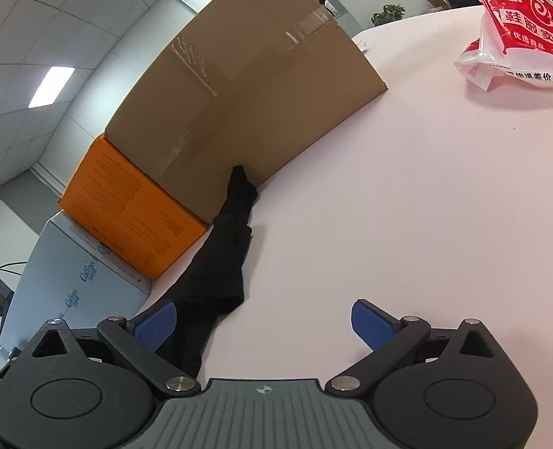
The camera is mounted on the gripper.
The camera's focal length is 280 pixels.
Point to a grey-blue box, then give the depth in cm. <79, 281>, 49.9 cm
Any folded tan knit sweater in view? no
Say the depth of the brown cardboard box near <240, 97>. 40.8 cm
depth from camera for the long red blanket I can't tell, because I don't see any long red blanket.
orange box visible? yes
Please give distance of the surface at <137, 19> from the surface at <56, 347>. 447.3 cm
